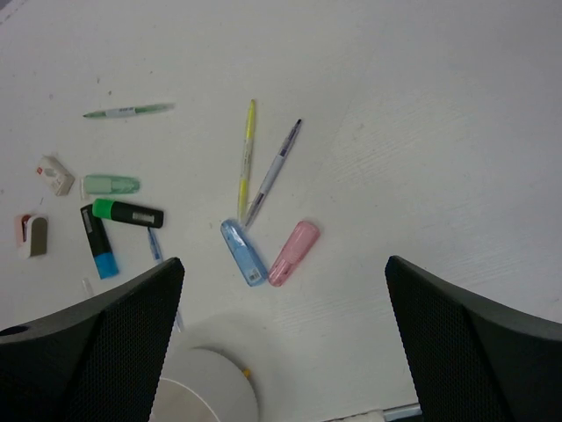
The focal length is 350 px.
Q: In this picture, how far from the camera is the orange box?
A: Not in this picture.
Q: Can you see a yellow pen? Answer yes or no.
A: Yes.
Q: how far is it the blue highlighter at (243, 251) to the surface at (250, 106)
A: 169mm.
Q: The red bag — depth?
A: No red bag in this image.
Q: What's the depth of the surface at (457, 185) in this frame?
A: 342mm.
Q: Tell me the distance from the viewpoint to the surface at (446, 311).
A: 96mm.
